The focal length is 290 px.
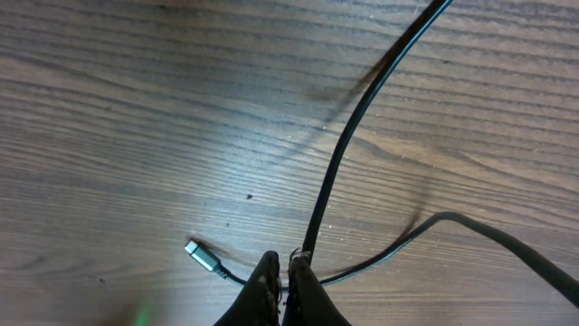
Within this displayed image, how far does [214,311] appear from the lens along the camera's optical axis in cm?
29.8

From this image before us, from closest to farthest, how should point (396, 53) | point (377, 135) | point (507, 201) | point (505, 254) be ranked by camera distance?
point (396, 53), point (377, 135), point (507, 201), point (505, 254)

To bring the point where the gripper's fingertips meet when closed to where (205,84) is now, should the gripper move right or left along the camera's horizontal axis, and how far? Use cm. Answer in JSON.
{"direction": "left", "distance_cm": 4.0}

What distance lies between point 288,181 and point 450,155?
101 mm

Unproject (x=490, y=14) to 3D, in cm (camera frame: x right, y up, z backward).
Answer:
(8.8, 6.6, -12.8)

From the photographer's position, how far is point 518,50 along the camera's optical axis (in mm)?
139

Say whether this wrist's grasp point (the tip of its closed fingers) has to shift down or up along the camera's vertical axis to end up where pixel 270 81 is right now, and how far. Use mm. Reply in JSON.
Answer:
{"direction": "up", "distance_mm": 73}

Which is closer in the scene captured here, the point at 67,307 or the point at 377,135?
the point at 377,135

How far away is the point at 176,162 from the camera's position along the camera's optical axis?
171 mm

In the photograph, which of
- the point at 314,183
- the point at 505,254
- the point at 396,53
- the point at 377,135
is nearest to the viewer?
the point at 396,53

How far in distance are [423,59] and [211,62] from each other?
0.329 ft

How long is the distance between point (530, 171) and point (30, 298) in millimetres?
412

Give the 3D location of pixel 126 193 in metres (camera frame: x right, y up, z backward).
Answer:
(-0.103, -0.019, -0.184)

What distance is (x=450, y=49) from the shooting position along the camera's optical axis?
0.449 ft

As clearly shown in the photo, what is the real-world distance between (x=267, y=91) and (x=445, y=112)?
0.319 ft

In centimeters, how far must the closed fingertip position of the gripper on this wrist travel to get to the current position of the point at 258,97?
8.6

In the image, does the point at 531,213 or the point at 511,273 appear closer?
the point at 531,213

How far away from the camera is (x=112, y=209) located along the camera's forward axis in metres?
0.193

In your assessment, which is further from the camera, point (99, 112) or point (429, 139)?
point (429, 139)

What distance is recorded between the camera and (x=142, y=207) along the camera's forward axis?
19.4cm

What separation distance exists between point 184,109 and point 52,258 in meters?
0.180

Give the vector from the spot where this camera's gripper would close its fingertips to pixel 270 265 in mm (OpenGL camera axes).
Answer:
(-5, 6, 15)

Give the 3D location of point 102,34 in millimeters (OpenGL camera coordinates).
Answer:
(-80, 55, -125)

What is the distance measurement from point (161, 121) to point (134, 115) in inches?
0.52

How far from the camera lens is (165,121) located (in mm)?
153

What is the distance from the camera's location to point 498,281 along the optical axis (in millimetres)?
290

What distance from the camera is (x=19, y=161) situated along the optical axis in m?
0.164
